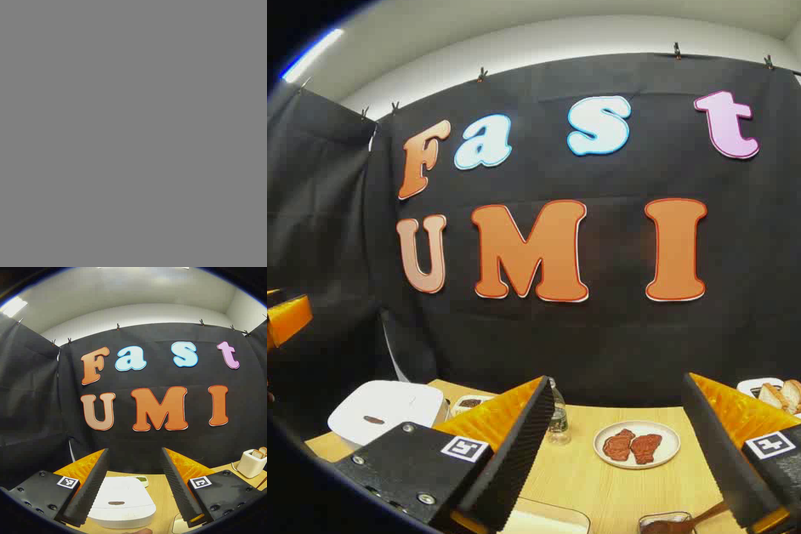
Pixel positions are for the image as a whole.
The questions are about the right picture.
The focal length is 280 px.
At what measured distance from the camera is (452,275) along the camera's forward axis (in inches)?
35.58

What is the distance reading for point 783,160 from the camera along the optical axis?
508 mm

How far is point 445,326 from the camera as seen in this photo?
935mm

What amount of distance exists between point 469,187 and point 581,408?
0.85m

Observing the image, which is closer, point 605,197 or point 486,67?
point 605,197

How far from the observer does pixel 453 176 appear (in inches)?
34.61

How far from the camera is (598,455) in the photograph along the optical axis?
46.3cm

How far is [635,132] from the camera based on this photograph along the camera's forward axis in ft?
2.17

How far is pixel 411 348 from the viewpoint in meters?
0.97

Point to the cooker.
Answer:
[383, 411]

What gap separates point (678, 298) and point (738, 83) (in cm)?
89.2

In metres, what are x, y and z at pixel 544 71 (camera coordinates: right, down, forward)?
(-0.030, -0.785, 0.751)

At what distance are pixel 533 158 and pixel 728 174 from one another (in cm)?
58.2

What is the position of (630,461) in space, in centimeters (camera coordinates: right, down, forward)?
(16.4, 49.0, 42.9)

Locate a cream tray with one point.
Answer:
(541, 528)

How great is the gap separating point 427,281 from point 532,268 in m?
0.43

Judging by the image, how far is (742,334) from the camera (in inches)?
23.01

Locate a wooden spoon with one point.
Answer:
[705,514]

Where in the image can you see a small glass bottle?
[559, 421]

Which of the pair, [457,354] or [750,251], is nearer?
[750,251]
